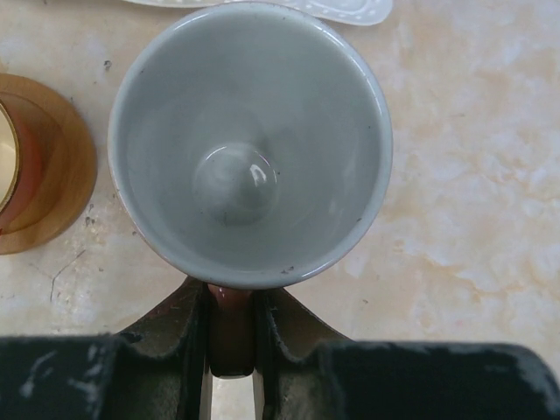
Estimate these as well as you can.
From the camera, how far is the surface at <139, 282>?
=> 197 mm
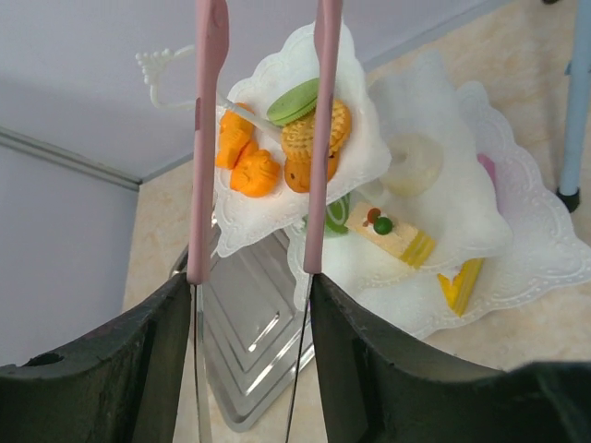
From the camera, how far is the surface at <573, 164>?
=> 349 mm
